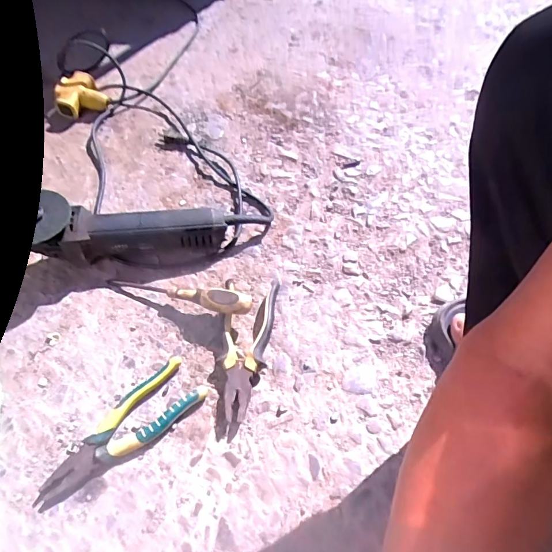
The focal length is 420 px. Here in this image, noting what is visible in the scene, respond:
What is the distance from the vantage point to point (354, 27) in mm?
1042

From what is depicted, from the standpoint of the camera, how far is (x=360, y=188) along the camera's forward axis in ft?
2.369

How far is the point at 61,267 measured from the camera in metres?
0.624

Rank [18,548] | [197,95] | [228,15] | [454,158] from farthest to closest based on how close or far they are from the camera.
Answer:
[228,15] > [197,95] > [454,158] > [18,548]

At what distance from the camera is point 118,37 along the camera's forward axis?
1.102 m

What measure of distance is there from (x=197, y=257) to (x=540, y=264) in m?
0.474

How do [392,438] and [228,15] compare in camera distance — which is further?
[228,15]

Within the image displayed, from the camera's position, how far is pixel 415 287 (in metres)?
0.625

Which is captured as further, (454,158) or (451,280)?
(454,158)

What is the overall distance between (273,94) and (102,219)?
1.558 ft

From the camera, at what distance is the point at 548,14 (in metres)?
0.259

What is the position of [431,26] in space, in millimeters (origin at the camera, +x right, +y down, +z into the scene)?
(396, -636, 1079)

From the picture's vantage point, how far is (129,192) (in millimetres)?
711

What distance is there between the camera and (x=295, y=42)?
3.300 ft

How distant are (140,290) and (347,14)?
93.6 centimetres

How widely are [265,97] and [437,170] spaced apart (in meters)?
0.380

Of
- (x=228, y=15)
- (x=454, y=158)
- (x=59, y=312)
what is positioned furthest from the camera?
(x=228, y=15)

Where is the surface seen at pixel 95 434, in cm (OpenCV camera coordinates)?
(-20.2, 17.8, 47.5)

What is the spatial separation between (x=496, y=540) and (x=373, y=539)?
271 mm

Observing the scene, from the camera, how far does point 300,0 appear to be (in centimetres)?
114.1

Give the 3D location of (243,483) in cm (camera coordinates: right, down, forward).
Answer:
(-3.6, 23.1, 47.1)

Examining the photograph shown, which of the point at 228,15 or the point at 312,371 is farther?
the point at 228,15

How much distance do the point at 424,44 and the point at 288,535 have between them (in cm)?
106.6
